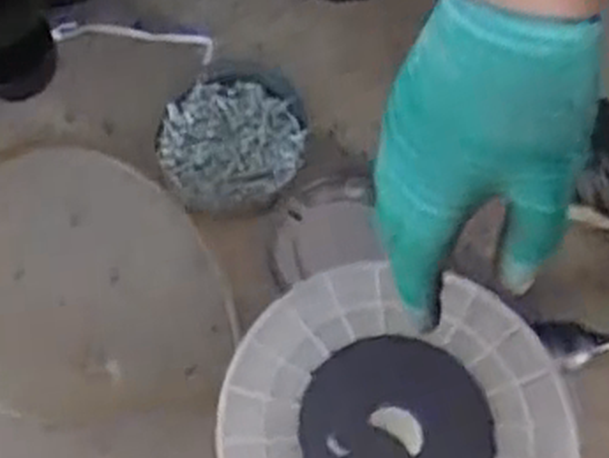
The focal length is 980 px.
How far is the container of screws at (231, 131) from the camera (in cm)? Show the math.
Opposite edges: (155, 137), (308, 137)
True size ≈ 13.4 cm
Size in the image = 308 − 155 = 153 px
Depth = focal length × true size ÷ size in the image = 980 × 13.4 ÷ 153 = 85.8 cm
